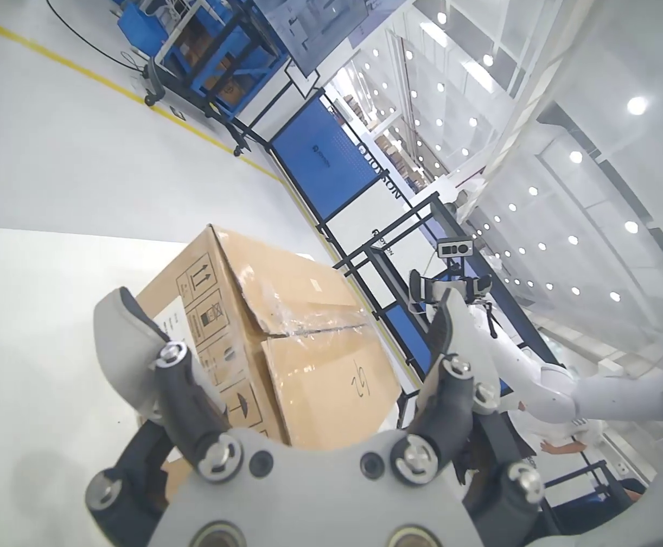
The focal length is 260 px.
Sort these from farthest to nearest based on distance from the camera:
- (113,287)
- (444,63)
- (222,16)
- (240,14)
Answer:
(444,63)
(222,16)
(240,14)
(113,287)

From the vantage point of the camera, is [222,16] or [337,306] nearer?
[337,306]

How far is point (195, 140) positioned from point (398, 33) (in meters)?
3.954

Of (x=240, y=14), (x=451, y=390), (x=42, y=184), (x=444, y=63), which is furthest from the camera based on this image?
(x=444, y=63)

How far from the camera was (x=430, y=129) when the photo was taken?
5.295 meters

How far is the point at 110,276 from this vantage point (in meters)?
0.286

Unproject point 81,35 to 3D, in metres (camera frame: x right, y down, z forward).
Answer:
(-1.766, -1.706, 1.564)

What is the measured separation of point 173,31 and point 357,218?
2.618m

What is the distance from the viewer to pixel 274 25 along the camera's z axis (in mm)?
1946

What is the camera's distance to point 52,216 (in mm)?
824

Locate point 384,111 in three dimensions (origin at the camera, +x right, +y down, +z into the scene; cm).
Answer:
(103.7, -317.1, 513.2)

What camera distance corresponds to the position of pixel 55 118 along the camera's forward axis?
3.414 feet

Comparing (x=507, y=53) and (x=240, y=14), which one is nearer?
(x=240, y=14)

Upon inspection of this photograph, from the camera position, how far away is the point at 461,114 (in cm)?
489.3

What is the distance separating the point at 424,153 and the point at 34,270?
20.426 ft

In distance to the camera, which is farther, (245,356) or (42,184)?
(42,184)

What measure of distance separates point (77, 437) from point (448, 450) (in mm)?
283

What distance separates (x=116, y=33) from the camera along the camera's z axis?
203.8cm

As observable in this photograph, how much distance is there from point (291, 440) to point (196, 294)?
0.138 m

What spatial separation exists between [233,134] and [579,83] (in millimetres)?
4404

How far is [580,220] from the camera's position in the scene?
3967 mm

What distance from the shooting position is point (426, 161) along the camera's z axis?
17.982ft

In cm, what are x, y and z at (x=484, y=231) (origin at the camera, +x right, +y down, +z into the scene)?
(341.9, -92.5, 589.5)
